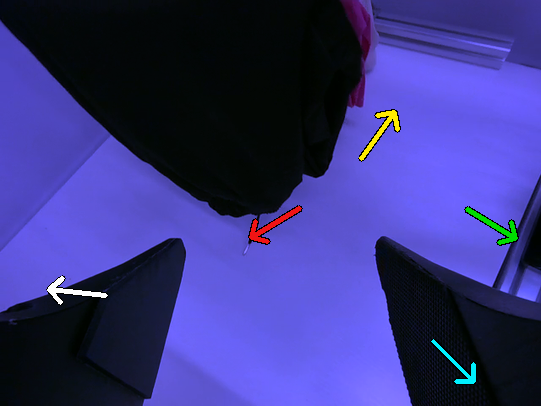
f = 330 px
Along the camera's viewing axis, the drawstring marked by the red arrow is 51 cm out.
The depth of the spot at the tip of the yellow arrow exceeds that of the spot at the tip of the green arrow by 12 cm.
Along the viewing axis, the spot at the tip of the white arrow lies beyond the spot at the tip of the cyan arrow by 46 cm.
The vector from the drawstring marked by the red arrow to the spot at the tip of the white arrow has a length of 34 cm.
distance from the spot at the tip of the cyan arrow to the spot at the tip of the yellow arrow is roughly 56 cm
